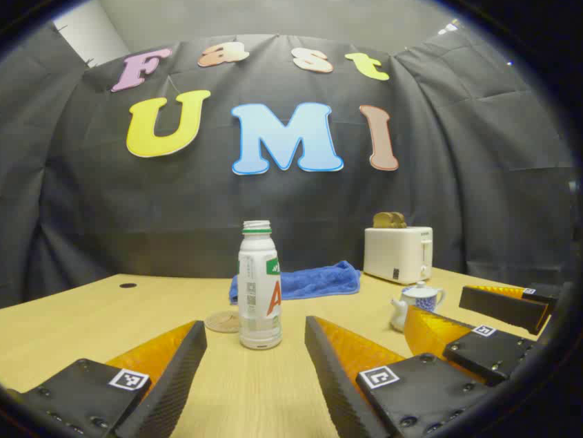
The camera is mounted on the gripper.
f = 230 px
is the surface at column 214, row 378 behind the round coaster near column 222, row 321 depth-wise Nope
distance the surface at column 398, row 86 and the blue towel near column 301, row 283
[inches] 46.2 inches
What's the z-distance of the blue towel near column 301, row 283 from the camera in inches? 21.4 inches
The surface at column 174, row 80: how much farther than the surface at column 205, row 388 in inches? 19.2 inches
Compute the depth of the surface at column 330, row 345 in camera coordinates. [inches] 3.8 inches
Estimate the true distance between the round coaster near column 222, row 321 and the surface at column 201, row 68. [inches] 41.3 inches
